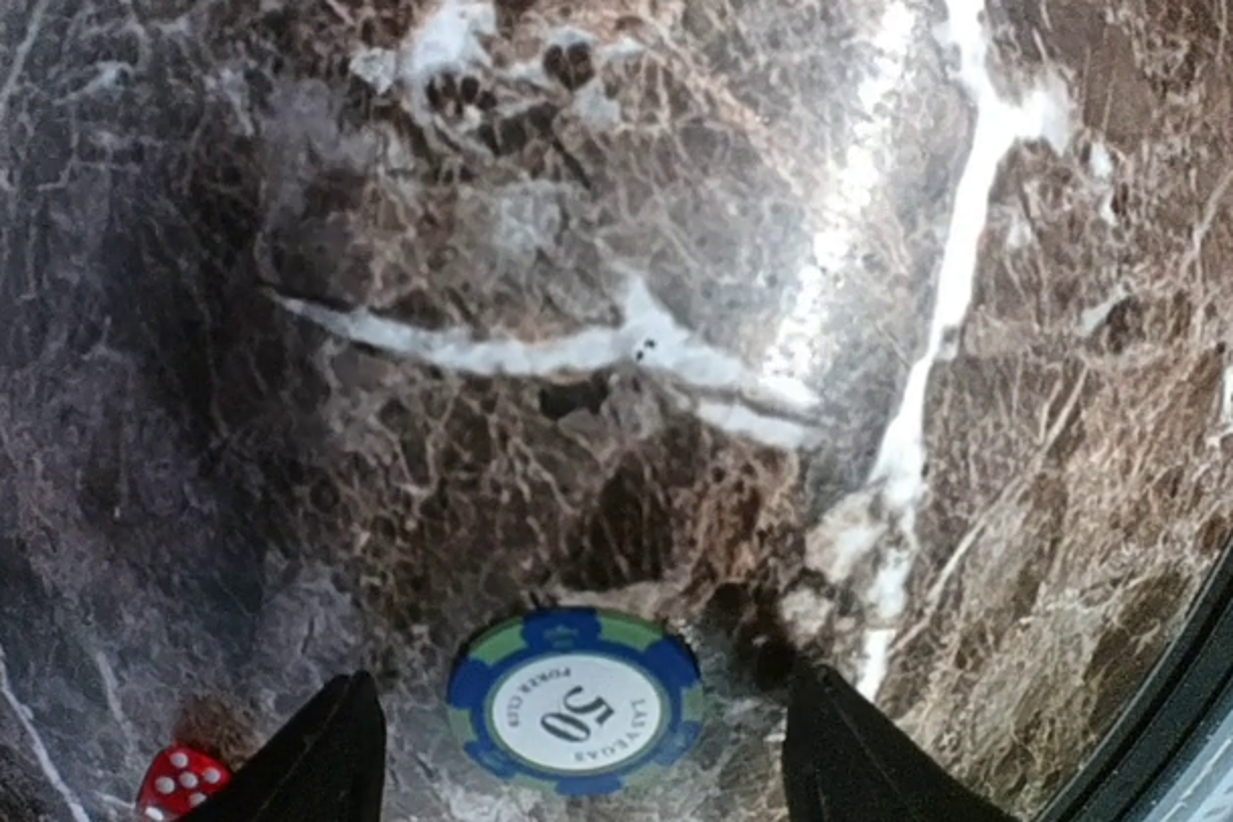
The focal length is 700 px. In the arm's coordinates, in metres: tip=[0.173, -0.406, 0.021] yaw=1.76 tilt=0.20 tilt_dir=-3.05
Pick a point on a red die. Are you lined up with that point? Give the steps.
Red die: pixel (183, 778)
Spot straight below the gripper: (583, 696)
Gap right in the image ≈ -0.072 m
Gap up in the image ≈ -0.024 m
Image right, in the arm's axes = (cos(yaw), sin(yaw)) = (cos(1.76), sin(1.76)) = (-0.188, 0.982)
Image up, in the arm's axes = (-sin(yaw), cos(yaw)) = (-0.982, -0.188)
Move = gap right * image right + gap up * image up = -0.072 * (-0.188, 0.982) + (-0.024) * (-0.982, -0.188) = (0.037, -0.066) m
New position = tip + move = (0.173, -0.406) + (0.037, -0.066) = (0.210, -0.472) m
Length of the move = sqrt(0.037^2 + (-0.066)^2) = 0.076 m
Lined up (within 0.02 m)? 0.076 >= 0.02, so no
